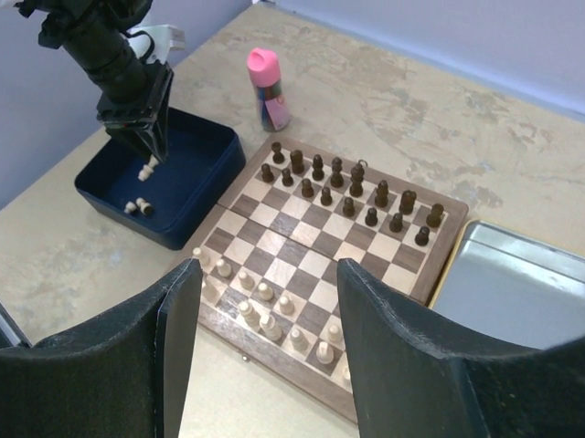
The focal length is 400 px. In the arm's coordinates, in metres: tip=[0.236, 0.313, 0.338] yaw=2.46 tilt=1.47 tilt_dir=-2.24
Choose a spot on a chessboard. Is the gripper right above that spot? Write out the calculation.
Chessboard: pixel (290, 223)
Spot straight below the gripper: (320, 400)
Offset right in the picture: about -0.024 m
Offset up in the picture: about 0.210 m
Picture right, in the arm's axes = (cos(yaw), sin(yaw)) = (cos(2.46), sin(2.46)) = (-0.777, 0.630)
Picture up, in the arm's axes = (-sin(yaw), cos(yaw)) = (-0.630, -0.777)
Move = offset right * picture right + offset up * picture up = -0.024 * (-0.777, 0.630) + 0.210 * (-0.630, -0.777) = (-0.114, -0.178) m
Target = tip + move = (0.236, 0.313) + (-0.114, -0.178) = (0.122, 0.135) m
Length of the move = sqrt((-0.114)^2 + (-0.178)^2) = 0.211 m
Lined up (within 0.02 m)? 0.211 >= 0.02, so no
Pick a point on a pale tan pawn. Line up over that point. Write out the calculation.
Pale tan pawn: pixel (271, 328)
Spot straight below the gripper: (320, 400)
Offset right in the picture: about -0.043 m
Offset up in the picture: about 0.066 m
Picture right, in the arm's axes = (cos(yaw), sin(yaw)) = (cos(2.46), sin(2.46)) = (-0.777, 0.630)
Picture up, in the arm's axes = (-sin(yaw), cos(yaw)) = (-0.630, -0.777)
Move = offset right * picture right + offset up * picture up = -0.043 * (-0.777, 0.630) + 0.066 * (-0.630, -0.777) = (-0.008, -0.078) m
Target = tip + move = (0.236, 0.313) + (-0.008, -0.078) = (0.228, 0.235) m
Length of the move = sqrt((-0.008)^2 + (-0.078)^2) = 0.078 m
Lined up before the move (within 0.02 m)? 0.078 >= 0.02, so no
